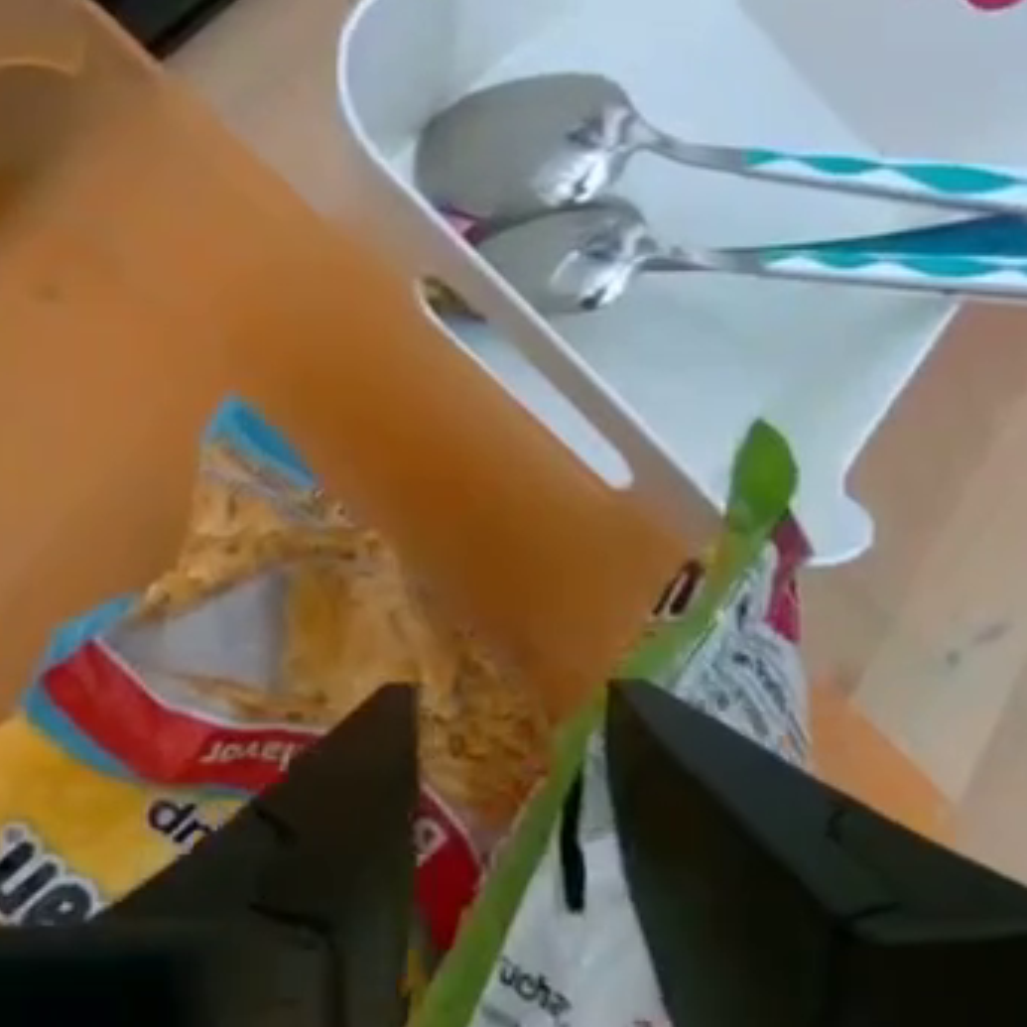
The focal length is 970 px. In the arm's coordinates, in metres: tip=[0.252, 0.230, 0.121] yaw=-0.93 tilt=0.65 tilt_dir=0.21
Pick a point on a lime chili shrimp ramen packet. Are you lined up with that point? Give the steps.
Lime chili shrimp ramen packet: pixel (200, 680)
Spot straight below the gripper: (299, 743)
Offset right in the image ≈ -0.026 m
Offset up in the image ≈ 0.010 m
Image right, in the arm's axes = (cos(yaw), sin(yaw)) = (cos(-0.93), sin(-0.93)) = (0.598, -0.802)
Image up, in the arm's axes = (-sin(yaw), cos(yaw)) = (0.802, 0.598)
Move = offset right * image right + offset up * image up = -0.026 * (0.598, -0.802) + 0.010 * (0.802, 0.598) = (-0.008, 0.027) m
New position = tip + move = (0.252, 0.230) + (-0.008, 0.027) = (0.244, 0.257) m
Length of the move = sqrt((-0.008)^2 + 0.027^2) = 0.028 m
Lined up (within 0.02 m)? 0.028 >= 0.02, so no
